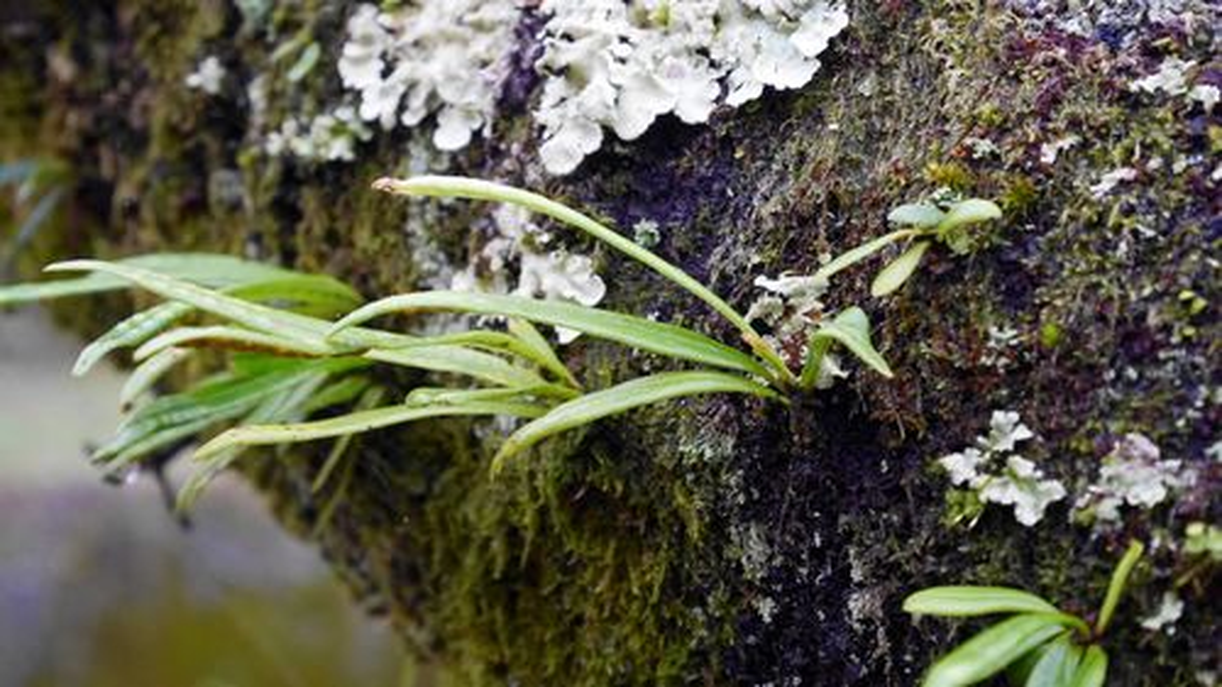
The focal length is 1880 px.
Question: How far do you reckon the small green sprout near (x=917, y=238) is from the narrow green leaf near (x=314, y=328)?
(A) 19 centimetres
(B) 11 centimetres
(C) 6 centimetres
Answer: (B)

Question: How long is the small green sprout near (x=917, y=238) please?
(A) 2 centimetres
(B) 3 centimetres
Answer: (B)

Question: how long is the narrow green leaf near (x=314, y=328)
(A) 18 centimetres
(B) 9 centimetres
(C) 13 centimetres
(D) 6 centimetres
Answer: (B)

